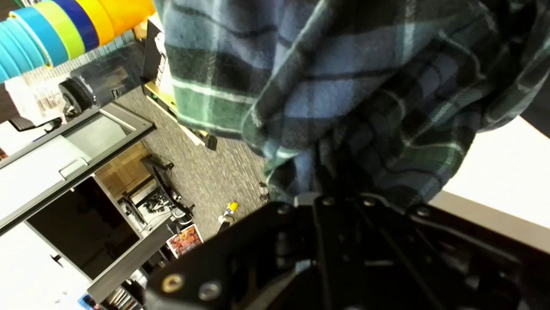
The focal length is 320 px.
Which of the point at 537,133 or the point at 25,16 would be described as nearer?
the point at 537,133

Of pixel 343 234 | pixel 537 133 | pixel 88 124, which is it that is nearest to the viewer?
pixel 343 234

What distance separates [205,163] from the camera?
3695 millimetres

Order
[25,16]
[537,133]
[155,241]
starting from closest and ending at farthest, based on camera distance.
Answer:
[537,133] → [25,16] → [155,241]

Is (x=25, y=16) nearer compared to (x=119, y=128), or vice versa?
(x=25, y=16)

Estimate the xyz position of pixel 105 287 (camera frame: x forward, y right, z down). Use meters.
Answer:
(4.089, -2.206, 1.713)

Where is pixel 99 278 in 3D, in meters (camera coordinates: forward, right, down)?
(3.998, -2.239, 1.561)

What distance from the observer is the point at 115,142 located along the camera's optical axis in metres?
3.784

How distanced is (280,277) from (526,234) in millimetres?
454

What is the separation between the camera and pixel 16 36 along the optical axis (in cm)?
44.2

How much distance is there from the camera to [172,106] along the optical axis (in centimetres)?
65.4

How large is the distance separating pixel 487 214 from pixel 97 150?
157.63 inches

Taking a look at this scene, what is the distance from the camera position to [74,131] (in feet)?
12.065

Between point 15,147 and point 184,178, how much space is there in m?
1.892

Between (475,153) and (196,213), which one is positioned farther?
(196,213)

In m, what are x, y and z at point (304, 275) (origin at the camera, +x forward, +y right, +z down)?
(0.091, 0.008, 0.035)

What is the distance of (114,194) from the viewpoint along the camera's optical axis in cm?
408.9

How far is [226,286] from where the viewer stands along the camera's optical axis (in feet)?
0.279

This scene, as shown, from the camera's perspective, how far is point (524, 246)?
4.02 inches

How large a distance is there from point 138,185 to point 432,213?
4.696 metres

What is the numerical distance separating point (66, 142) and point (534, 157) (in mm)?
4181

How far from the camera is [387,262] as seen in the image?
9.6cm

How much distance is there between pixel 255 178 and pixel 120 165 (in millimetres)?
2025
